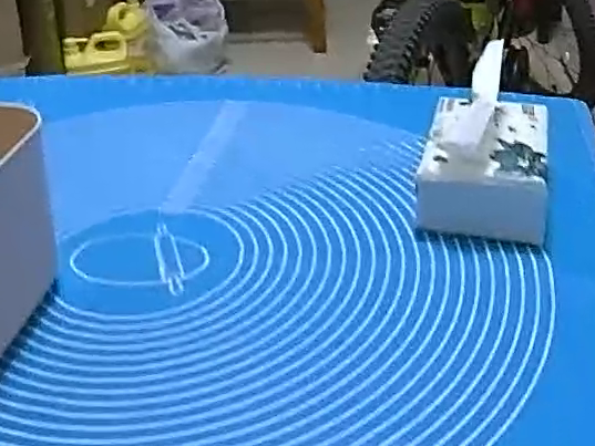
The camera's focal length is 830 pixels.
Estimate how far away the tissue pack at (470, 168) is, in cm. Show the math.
Real span: about 8.7 cm
Endpoints: (419, 164), (547, 174)
Span in pixels = sqrt((547 - 419)^2 + (174 - 164)^2) = 128 px
Distance = focal length * real span / span in pixels = 830 * 8.7 / 128 = 56.4 cm
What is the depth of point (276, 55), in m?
2.156
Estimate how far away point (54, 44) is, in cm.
162.8
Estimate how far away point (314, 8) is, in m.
2.139
